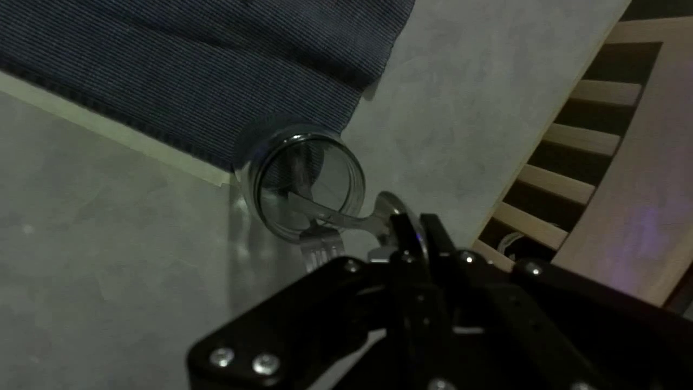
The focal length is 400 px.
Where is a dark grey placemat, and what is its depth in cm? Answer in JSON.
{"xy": [186, 66], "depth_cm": 31.9}
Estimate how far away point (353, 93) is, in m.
0.368
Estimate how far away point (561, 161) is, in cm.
46.5
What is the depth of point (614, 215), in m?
0.428
